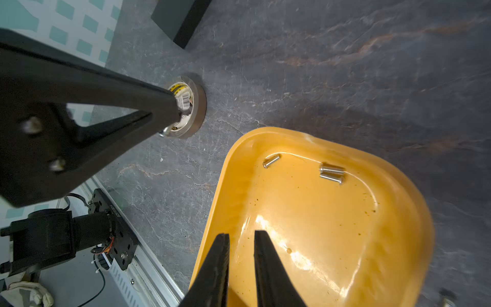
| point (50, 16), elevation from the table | 0.102 m |
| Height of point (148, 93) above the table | 0.162 m |
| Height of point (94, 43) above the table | 0.017 m |
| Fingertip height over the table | 0.133 m |
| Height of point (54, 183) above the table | 0.187 m |
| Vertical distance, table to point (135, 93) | 0.168 m |
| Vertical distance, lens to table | 0.221 m |
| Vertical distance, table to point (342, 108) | 0.000 m |
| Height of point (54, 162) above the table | 0.189 m |
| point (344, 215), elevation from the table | 0.000 m |
